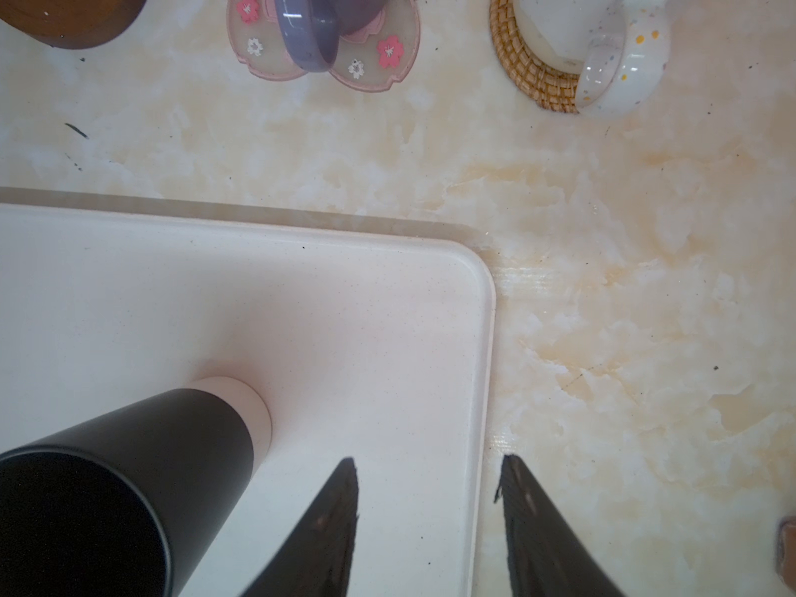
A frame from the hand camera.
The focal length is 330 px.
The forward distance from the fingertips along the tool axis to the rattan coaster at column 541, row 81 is 0.174 m.
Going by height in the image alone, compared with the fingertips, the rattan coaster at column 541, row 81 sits higher.
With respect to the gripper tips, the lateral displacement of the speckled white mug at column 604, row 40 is 0.074 m to the right.
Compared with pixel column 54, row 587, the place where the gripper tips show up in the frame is higher.
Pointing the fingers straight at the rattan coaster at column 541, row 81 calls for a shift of 0.069 m to the right and 0.102 m up.
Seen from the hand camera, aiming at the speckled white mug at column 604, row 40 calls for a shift up.
